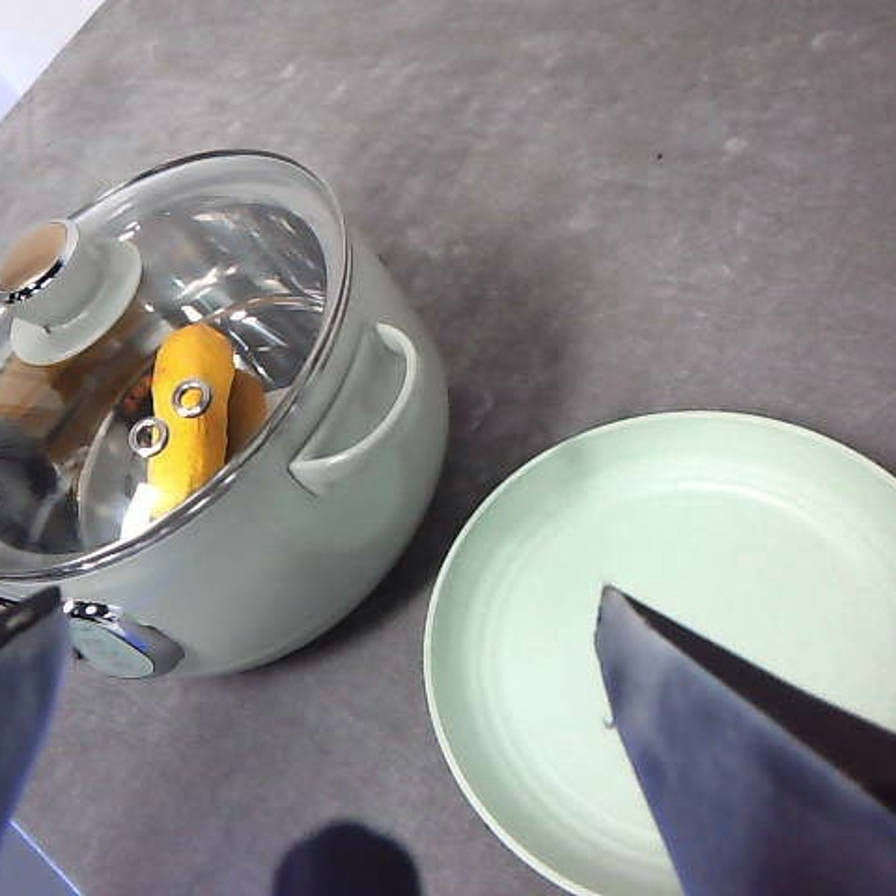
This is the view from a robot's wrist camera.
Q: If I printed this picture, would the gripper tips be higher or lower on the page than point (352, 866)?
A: In the picture, the gripper tips appear higher than point (352, 866).
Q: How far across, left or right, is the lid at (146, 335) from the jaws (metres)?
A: About 0.108 metres left, I think.
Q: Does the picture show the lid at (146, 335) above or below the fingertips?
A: The lid at (146, 335) appears above the fingertips in the picture.
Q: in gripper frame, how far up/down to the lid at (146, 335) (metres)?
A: Move 0.044 metres down.
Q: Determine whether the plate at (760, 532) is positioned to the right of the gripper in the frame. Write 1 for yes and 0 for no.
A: 1
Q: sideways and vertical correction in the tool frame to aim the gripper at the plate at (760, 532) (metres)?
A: Shift 0.174 metres right and 0.085 metres down.
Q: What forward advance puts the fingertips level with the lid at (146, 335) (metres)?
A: Roughly 0.362 metres.
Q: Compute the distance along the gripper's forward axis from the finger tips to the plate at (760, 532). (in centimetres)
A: 19.1 centimetres more.
